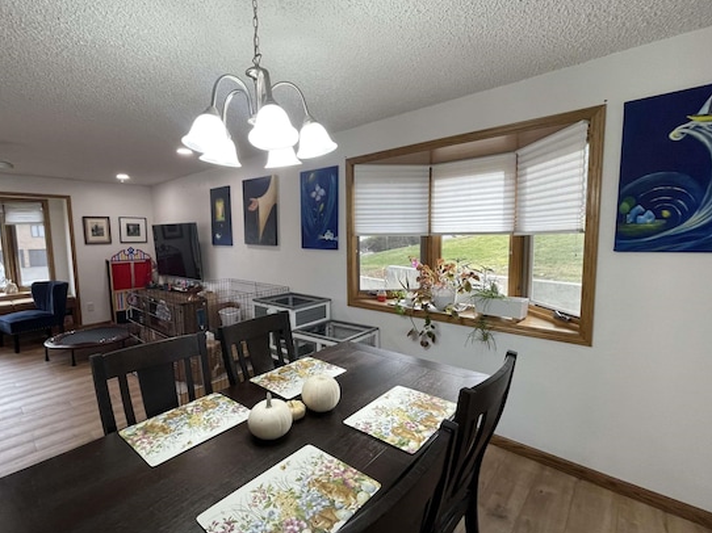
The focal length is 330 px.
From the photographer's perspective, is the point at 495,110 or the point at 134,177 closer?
the point at 495,110

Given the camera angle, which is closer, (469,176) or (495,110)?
(495,110)

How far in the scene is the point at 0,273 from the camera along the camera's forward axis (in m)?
4.61

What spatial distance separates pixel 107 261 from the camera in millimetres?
4969

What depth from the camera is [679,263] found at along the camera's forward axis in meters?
1.74

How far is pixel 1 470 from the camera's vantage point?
194 cm

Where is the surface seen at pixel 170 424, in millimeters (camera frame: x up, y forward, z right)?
(-570, 1161, -672)

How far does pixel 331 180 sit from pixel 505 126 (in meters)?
1.41

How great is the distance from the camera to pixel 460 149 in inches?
96.6

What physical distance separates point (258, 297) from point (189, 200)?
2.13 m

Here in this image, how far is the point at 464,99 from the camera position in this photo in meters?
2.29

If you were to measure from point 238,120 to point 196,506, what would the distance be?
2.41 m

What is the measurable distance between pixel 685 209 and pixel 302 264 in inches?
105

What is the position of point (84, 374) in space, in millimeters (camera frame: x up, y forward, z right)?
(-1154, 3376, -2892)

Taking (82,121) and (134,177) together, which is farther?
(134,177)

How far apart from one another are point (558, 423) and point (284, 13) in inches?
103

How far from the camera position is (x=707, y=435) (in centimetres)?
173

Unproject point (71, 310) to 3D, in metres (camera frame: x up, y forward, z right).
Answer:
(-0.66, 4.72, -4.24)

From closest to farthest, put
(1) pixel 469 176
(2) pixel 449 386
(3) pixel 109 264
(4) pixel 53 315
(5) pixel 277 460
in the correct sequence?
(5) pixel 277 460
(2) pixel 449 386
(1) pixel 469 176
(4) pixel 53 315
(3) pixel 109 264

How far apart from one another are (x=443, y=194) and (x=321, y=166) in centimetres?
111

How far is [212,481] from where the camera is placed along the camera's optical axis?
907 millimetres

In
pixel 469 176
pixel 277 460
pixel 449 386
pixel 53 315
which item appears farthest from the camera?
pixel 53 315

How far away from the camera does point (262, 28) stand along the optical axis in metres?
1.44
